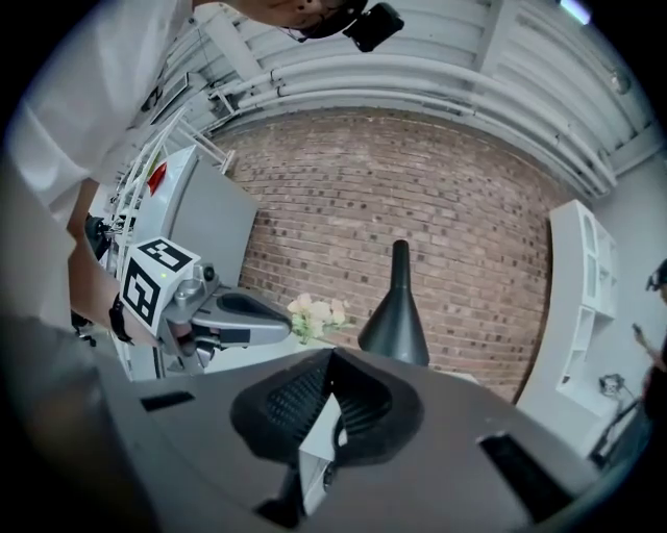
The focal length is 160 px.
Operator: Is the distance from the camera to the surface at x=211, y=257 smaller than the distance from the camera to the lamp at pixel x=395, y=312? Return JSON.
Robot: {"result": false}
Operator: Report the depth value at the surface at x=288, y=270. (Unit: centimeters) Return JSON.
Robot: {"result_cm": 96.1}
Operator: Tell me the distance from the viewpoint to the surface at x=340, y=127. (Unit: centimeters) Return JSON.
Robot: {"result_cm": 100.6}
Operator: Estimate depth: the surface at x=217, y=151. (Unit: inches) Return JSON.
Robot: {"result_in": 40.8}
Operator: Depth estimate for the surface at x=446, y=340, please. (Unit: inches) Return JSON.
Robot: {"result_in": 28.5}
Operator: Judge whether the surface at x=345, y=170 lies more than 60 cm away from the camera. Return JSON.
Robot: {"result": true}
